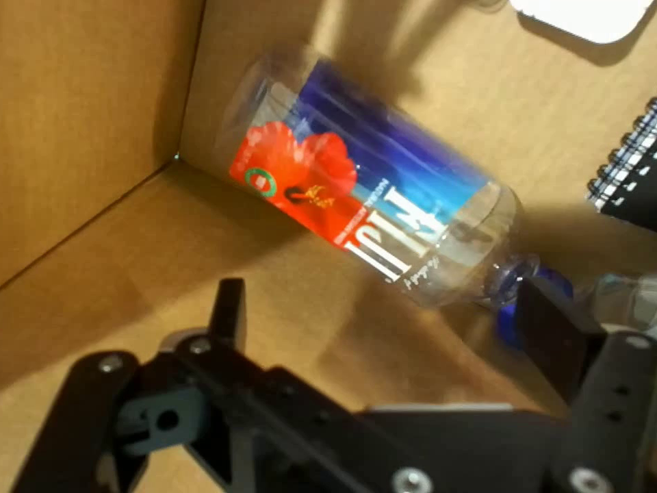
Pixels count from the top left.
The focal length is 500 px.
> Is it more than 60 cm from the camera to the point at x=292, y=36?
No
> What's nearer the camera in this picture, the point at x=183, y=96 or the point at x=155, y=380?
Of the two, the point at x=183, y=96 and the point at x=155, y=380, the one nearest the camera is the point at x=155, y=380.
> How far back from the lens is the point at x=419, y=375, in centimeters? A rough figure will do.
The distance between the camera and the point at x=419, y=375 comes out to 22 cm.
